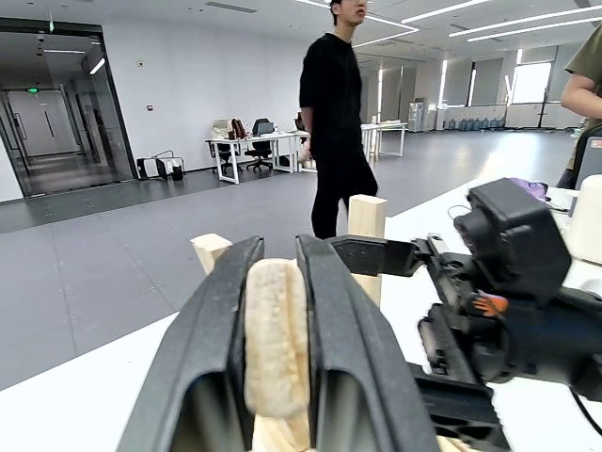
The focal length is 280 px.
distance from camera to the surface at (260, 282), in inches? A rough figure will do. That's 3 inches.
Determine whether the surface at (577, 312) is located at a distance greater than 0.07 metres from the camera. Yes
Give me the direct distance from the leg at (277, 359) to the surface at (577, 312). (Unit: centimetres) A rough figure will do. ~19 centimetres
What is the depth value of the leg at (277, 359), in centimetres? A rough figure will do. About 7 centimetres from the camera.
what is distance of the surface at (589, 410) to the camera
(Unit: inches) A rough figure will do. Around 12 inches.
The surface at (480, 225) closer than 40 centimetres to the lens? Yes
